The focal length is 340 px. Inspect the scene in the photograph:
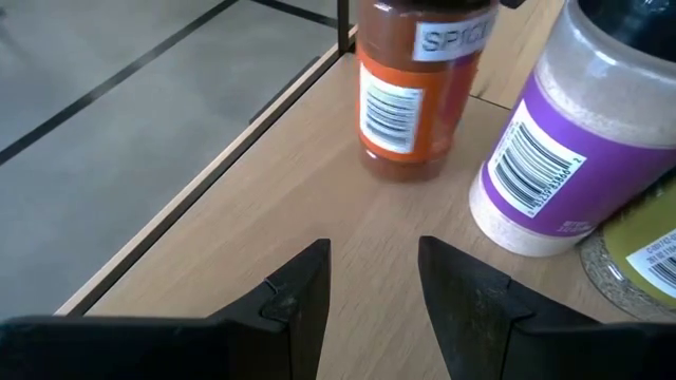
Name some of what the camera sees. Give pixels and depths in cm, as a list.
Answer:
- orange jar [411,90]: 12.0 cm

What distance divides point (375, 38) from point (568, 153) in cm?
6.9

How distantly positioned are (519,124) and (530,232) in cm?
4.5

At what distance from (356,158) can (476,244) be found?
0.224ft

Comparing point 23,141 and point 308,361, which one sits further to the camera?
point 23,141

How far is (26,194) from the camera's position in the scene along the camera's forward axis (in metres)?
1.215

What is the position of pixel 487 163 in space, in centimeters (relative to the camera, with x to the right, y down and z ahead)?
(5.9, -1.2, 13.6)

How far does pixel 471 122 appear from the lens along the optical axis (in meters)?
0.184

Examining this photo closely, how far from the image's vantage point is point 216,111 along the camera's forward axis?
1426mm

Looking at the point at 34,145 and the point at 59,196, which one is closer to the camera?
the point at 59,196

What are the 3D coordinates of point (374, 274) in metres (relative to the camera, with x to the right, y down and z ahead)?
(0.014, 0.033, 0.138)

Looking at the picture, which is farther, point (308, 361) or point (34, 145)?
point (34, 145)

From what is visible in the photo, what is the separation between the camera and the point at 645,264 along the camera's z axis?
0.370ft

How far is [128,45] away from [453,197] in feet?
6.766

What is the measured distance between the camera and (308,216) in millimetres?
153

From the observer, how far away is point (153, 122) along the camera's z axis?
1401mm

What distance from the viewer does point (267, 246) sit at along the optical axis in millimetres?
146

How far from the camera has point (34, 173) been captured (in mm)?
1268
